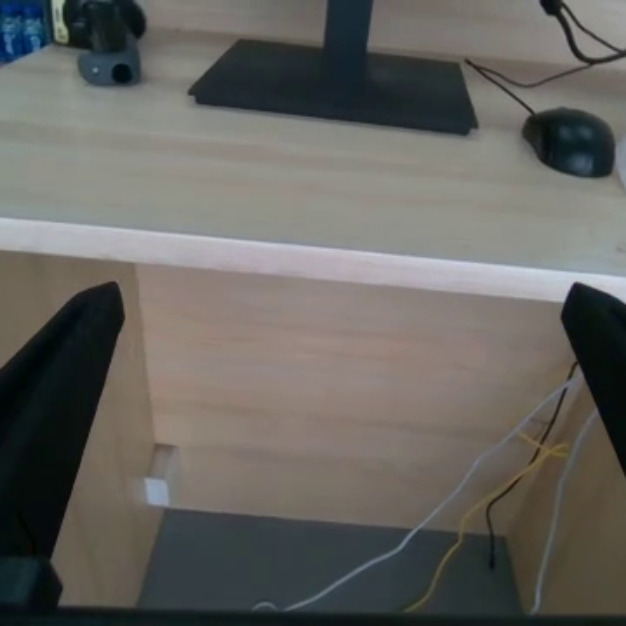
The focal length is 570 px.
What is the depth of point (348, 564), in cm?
107.4
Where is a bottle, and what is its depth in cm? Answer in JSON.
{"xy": [11, 33], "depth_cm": 122.1}
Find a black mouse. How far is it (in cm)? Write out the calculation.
Location: (571, 138)
Edge pixels: (524, 129), (614, 152)
Apparent size = sqrt((614 - 524)**2 + (152 - 129)**2) = 93 px
True size ~ 6.6 cm
Distance = focal length * true size / apparent size = 570 * 6.6 / 93 = 40.5 cm
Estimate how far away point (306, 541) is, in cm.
110.3
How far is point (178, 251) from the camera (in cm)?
28.4
